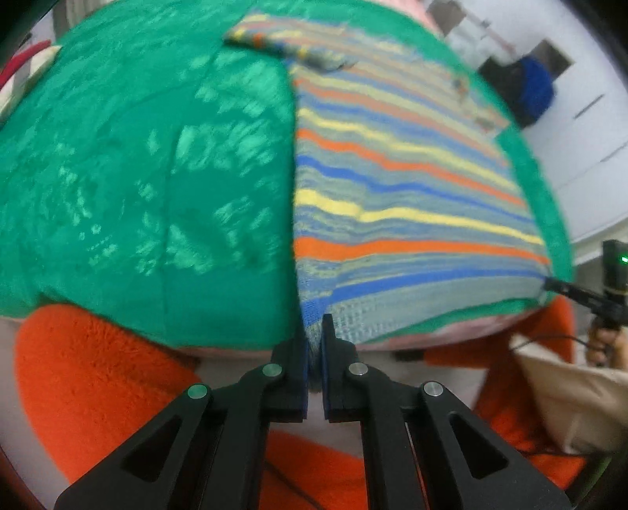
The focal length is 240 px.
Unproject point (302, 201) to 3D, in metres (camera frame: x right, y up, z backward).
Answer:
(-0.006, 0.037, -0.149)

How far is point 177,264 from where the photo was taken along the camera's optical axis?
4.99 inches

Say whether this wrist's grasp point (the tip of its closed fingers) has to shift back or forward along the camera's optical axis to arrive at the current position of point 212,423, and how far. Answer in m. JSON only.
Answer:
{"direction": "back", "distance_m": 0.071}

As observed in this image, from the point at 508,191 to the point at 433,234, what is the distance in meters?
0.206

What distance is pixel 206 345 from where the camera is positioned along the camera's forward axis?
5.21 inches

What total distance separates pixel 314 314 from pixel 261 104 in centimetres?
17.7

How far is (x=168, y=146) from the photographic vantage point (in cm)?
14.2

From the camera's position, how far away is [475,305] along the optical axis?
0.607 feet

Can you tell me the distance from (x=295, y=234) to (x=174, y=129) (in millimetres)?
132

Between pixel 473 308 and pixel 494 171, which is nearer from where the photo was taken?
pixel 473 308

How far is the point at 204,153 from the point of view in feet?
0.487

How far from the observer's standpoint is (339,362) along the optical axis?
82 mm

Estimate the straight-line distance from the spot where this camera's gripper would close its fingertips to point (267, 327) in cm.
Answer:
2.8

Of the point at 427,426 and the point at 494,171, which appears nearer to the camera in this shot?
the point at 427,426

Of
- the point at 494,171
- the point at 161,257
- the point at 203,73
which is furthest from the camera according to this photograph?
the point at 494,171

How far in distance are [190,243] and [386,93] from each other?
0.268m

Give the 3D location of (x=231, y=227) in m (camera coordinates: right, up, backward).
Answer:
(-0.048, 0.020, -0.141)

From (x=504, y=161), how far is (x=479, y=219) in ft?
0.672

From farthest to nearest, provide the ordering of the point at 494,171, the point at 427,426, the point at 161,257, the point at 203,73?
the point at 494,171 → the point at 203,73 → the point at 161,257 → the point at 427,426

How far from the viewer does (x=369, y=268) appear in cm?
15.7

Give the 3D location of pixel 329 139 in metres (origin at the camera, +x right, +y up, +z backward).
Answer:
(0.015, 0.097, -0.177)

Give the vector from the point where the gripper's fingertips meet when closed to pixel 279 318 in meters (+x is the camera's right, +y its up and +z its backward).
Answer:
(-0.019, 0.000, -0.012)

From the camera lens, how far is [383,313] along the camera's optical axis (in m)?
0.151

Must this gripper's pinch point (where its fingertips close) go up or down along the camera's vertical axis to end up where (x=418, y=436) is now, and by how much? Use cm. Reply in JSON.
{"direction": "down", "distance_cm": 2.1}

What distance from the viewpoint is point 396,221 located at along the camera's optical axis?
0.577 ft

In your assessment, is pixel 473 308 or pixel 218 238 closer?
pixel 218 238

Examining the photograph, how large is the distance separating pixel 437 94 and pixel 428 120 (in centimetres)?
12.2
